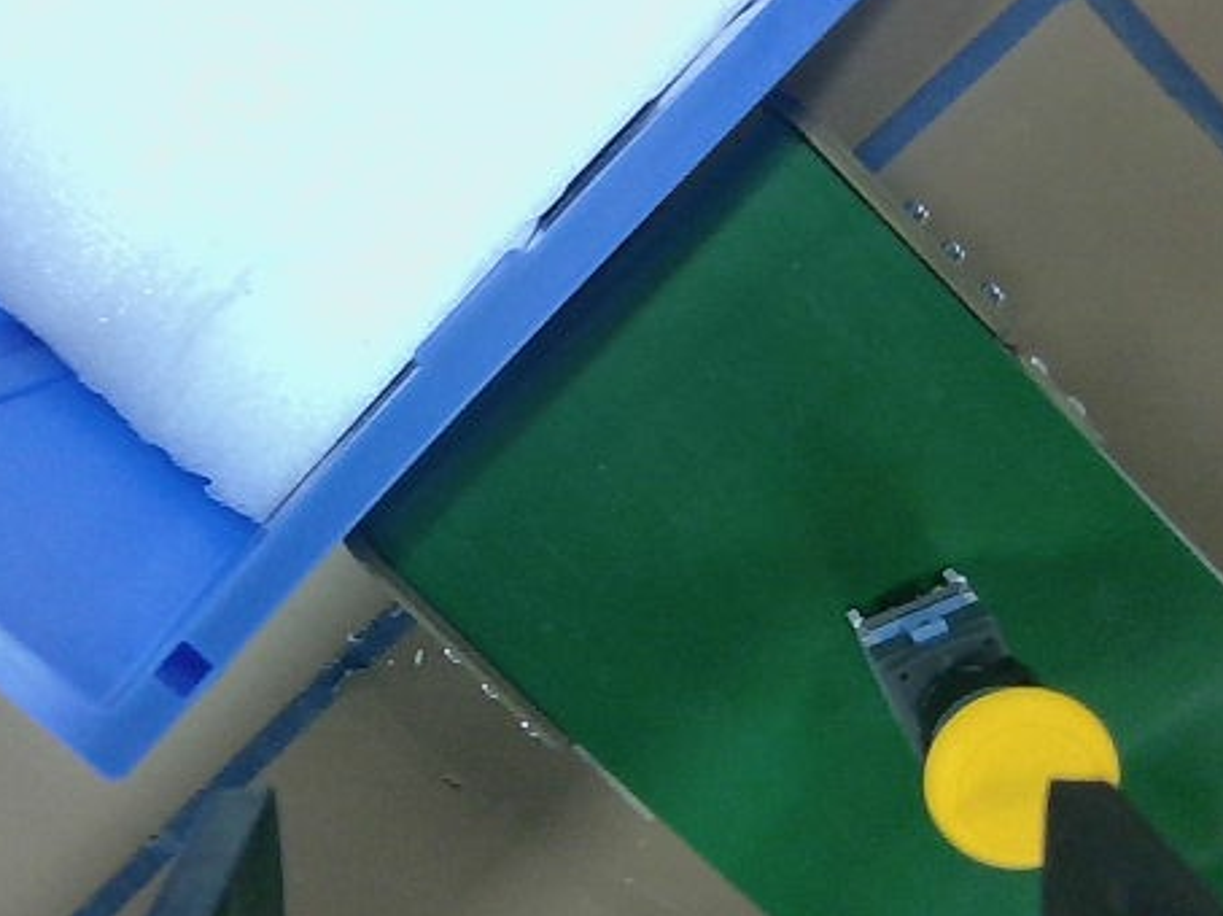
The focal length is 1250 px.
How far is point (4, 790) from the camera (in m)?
0.41
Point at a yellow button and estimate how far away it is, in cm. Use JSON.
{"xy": [1016, 739], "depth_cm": 23.3}
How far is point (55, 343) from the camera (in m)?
0.35
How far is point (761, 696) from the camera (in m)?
0.31
